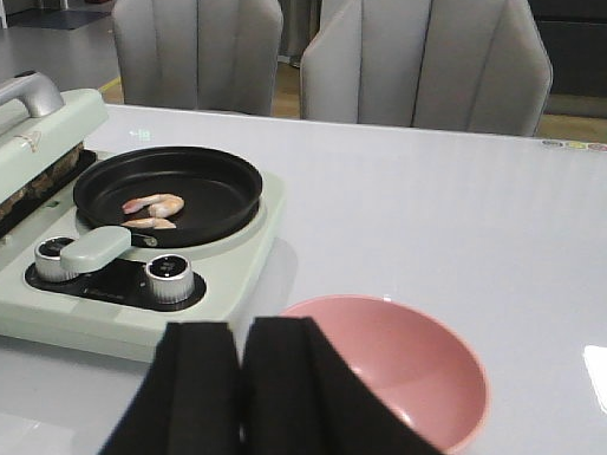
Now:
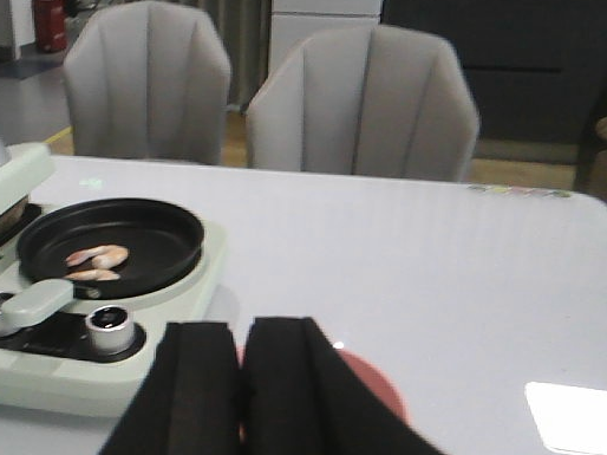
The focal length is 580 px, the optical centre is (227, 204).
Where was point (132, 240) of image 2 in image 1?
[188, 189]
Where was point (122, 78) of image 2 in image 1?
[171, 27]
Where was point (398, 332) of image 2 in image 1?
[464, 292]
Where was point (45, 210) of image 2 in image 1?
[100, 157]
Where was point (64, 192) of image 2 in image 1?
[116, 140]
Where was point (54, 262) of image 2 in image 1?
[111, 210]
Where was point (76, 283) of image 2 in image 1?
[133, 230]
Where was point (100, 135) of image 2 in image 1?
[149, 86]
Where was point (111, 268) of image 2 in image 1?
[167, 217]
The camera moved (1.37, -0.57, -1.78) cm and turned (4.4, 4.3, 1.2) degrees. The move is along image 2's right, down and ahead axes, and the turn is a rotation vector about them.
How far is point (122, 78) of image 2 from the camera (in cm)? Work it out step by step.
Same point in image 1: (171, 27)
Lens distortion: small
Corrected for the turn = (171, 27) rotated by (-4.4, -4.3, -1.2) degrees = (125, 75)
Shift in x = 125 - 122 = 3 px, too small to triangulate
Depth ≈ 176.6 cm
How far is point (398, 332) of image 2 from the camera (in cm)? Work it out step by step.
Same point in image 1: (464, 292)
Lens distortion: small
Corrected for the turn = (464, 292) rotated by (-4.4, -4.3, -1.2) degrees = (420, 331)
Shift in x = 420 - 398 = 22 px
Pixels from centre = 420 - 227 = 193 px
Depth = (focal length * move right - pixels from centre * move ahead) / shift = (580 * 1.37 - 193 * (-1.78)) / 22 = (794.6 - (-343.54)) / 22 = 1138.14 / 22 = 51.7 cm
